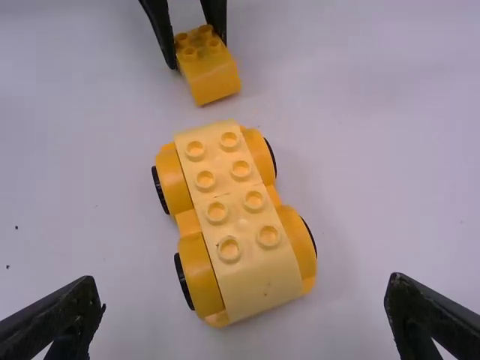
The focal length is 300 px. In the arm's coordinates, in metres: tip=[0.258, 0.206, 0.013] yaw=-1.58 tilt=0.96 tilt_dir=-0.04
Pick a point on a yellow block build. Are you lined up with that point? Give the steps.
Yellow block build: at (245, 259)
Where the gripper would land, going straight down: (241, 298)
Error right in the picture ~ 0.002 m
Error up in the picture ~ 0.014 m
Picture right, in the arm's axes = (cos(yaw), sin(yaw)) = (cos(-1.58), sin(-1.58)) = (-0.009, -1.000)
Picture up, in the arm's axes = (-sin(yaw), cos(yaw)) = (1.000, -0.009)
Move = error right * picture right + error up * picture up = 0.002 * (-0.009, -1.000) + 0.014 * (1.000, -0.009) = (0.014, -0.002) m
Goal = tip + move = (0.258, 0.206) + (0.014, -0.002) = (0.272, 0.204) m
Length of the move = sqrt(0.014**2 + (-0.002)**2) = 0.014 m
Lined up (within 0.02 m)? 0.014 < 0.02, so yes
